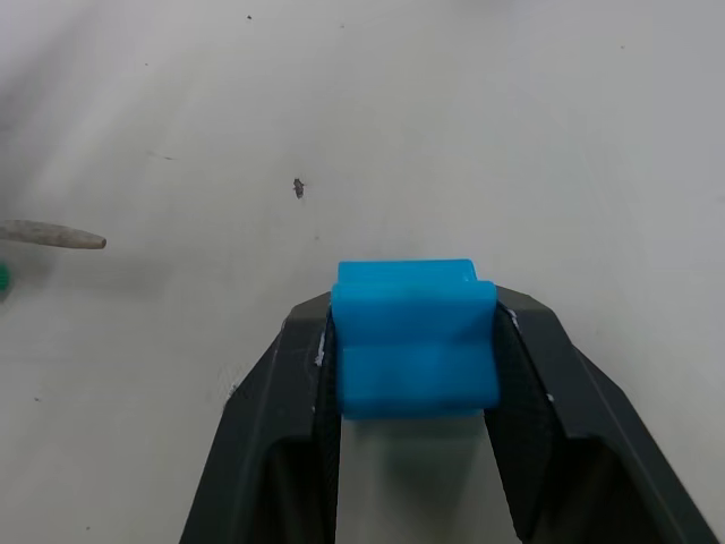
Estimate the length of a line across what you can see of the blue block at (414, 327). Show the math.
Real size ≈ 3.1 cm
Edges: (413, 261), (416, 416)
Size in the image = √((416 - 413)² + (416 - 261)²) = 155 px
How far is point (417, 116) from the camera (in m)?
0.147
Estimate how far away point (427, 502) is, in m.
0.089
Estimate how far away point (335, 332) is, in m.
0.080
